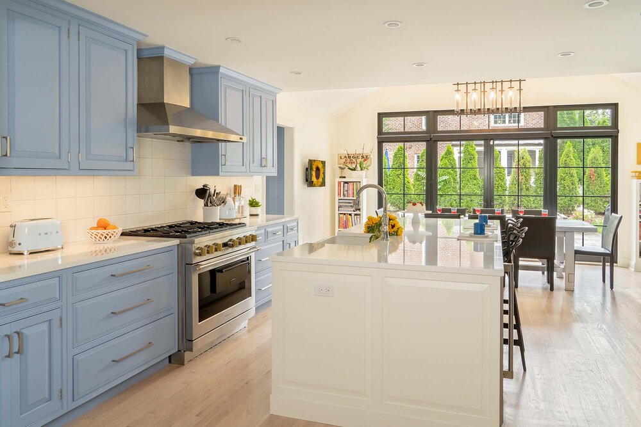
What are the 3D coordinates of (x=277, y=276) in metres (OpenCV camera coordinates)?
(-0.24, 0.35, 2.76)

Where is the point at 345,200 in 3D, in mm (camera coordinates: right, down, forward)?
(450, -239, 8719)

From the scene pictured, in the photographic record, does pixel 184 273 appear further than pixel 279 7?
Yes

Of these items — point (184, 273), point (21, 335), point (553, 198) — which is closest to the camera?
point (21, 335)

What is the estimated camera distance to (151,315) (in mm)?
3258

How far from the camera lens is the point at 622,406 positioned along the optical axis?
9.26 feet

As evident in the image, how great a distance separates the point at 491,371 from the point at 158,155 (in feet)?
10.3

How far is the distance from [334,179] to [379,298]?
6652mm

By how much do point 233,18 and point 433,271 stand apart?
79.6 inches

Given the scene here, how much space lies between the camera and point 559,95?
7.67 meters

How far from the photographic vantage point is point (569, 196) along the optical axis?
25.4 ft

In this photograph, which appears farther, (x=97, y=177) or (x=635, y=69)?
(x=635, y=69)

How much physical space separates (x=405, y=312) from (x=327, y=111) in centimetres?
636

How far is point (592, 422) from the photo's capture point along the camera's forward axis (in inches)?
104

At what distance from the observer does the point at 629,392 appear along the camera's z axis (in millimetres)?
2998

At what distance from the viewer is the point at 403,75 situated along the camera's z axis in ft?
15.6

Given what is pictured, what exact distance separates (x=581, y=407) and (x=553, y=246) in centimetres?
325

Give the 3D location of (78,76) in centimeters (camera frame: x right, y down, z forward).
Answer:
(-147, -83, 299)

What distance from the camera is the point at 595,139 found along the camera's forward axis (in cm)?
756

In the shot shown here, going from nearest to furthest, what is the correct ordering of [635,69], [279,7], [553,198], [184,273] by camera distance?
[279,7]
[184,273]
[635,69]
[553,198]

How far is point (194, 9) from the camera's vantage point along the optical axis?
9.76ft

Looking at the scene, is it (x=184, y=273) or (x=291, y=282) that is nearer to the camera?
(x=291, y=282)

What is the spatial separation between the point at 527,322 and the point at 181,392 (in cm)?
310
